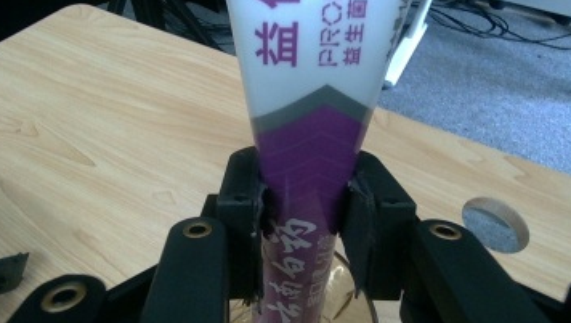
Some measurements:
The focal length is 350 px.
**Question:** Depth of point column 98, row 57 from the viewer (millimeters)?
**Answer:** 389 mm.

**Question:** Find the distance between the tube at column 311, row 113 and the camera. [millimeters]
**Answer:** 72 mm.

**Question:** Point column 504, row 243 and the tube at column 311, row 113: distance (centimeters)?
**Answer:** 28.6 cm.

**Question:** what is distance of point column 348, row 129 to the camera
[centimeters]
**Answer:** 7.6 cm.

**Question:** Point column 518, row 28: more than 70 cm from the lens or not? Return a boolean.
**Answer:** True

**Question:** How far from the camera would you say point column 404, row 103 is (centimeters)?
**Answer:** 127.9 cm.

